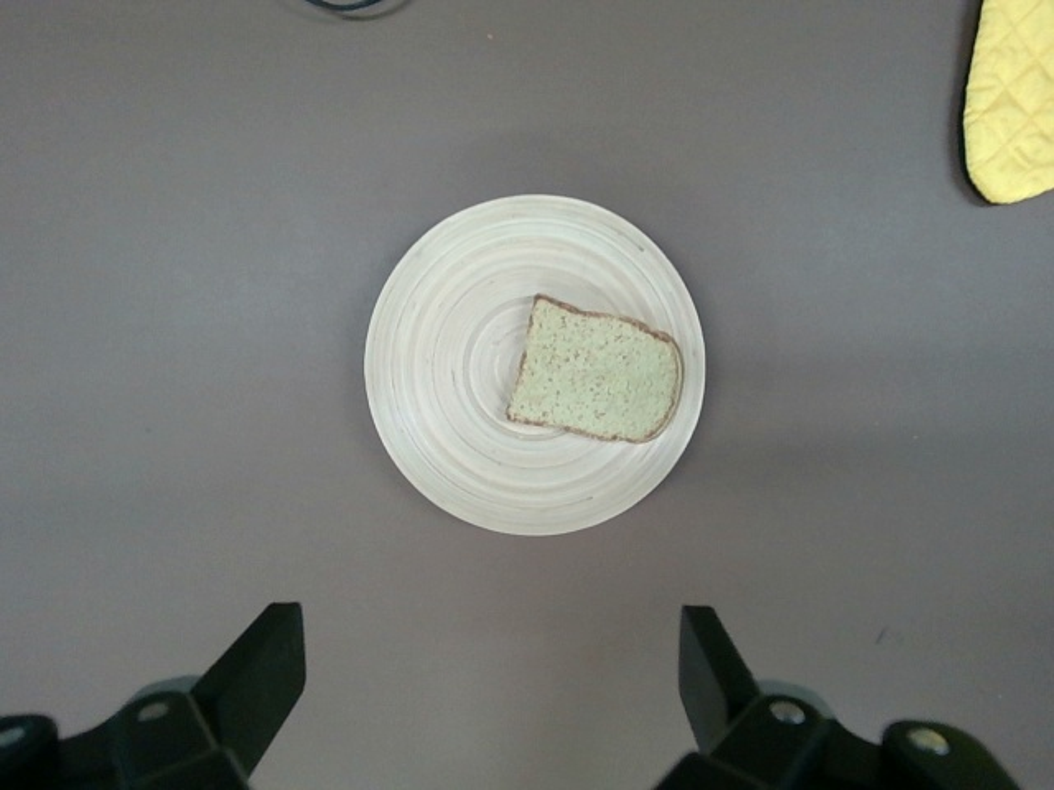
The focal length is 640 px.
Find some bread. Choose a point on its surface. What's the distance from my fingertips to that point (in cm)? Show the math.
Where the fingertips would meet: pixel (492, 643), depth ≈ 16.4 cm
Bread: pixel (598, 377), depth ≈ 57.1 cm
Forward = object depth - fingertip depth = 57.1 - 16.4 = 40.7 cm
Right of the fingertips ≈ 7.0 cm
Down from the fingertips ≈ -8.4 cm
Straight-line distance = sqrt(forward^2 + right^2 + down^2) = sqrt(40.7^2 + 7.0^2 + (-8.4)^2) = 42.1 cm
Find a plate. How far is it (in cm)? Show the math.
Location: (448, 325)
Opposite edges: (364, 365), (704, 365)
Size in pixels = 704 - 364 = 340 px
True size ≈ 30.1 cm
Depth = focal length * true size / size in pixels = 640 * 30.1 / 340 = 56.7 cm
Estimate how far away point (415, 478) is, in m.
0.59
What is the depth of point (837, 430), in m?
0.61
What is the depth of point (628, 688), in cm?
64.5
